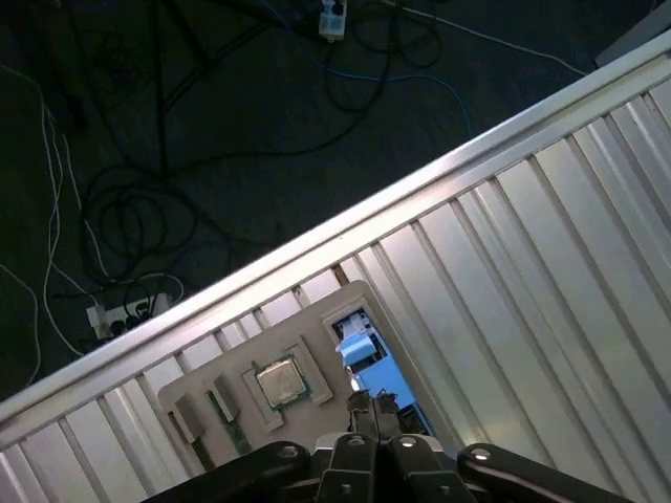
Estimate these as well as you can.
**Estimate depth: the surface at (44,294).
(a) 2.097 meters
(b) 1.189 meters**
b

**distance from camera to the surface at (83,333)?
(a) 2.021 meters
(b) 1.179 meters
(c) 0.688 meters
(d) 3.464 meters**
b

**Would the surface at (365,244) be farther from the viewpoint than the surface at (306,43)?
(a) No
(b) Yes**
a

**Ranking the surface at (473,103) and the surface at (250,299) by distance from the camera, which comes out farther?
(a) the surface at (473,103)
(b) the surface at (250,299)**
a

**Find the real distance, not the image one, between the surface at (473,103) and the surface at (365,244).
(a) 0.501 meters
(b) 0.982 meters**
b

